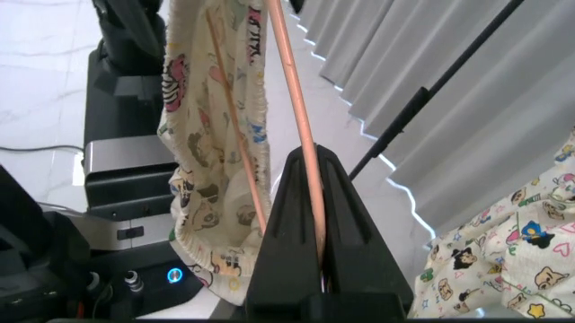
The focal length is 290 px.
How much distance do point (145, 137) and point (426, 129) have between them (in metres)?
1.424

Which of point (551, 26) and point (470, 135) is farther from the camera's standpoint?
point (470, 135)

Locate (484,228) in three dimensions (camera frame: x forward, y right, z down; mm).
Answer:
(716, 495, 174)

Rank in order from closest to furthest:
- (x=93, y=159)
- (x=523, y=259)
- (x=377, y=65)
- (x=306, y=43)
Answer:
(x=93, y=159), (x=523, y=259), (x=377, y=65), (x=306, y=43)

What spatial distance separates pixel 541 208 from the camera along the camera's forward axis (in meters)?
0.557

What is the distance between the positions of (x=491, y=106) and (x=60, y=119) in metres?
1.760

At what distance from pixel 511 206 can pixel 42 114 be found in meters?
1.600

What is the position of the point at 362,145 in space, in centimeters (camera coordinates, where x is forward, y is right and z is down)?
(174.1, 45.4, -8.0)

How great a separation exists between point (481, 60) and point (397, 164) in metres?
0.653

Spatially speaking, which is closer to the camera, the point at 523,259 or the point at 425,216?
the point at 523,259

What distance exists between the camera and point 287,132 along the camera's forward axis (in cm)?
158.5

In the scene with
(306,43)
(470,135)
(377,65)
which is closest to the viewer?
(470,135)

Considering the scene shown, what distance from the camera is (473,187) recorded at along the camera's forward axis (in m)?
1.274

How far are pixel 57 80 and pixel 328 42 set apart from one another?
1.651 meters

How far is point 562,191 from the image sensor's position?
1.824ft

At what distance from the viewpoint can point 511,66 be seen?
1122 millimetres

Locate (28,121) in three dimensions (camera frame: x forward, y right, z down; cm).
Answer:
(109.6, -99.7, -14.3)

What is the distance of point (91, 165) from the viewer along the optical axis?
35.4cm

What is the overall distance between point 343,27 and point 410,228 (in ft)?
4.294

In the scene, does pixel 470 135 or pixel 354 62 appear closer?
pixel 470 135

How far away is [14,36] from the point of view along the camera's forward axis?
4.380 ft

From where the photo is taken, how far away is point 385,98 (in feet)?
5.474

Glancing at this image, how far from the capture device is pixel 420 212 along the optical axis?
59.78 inches
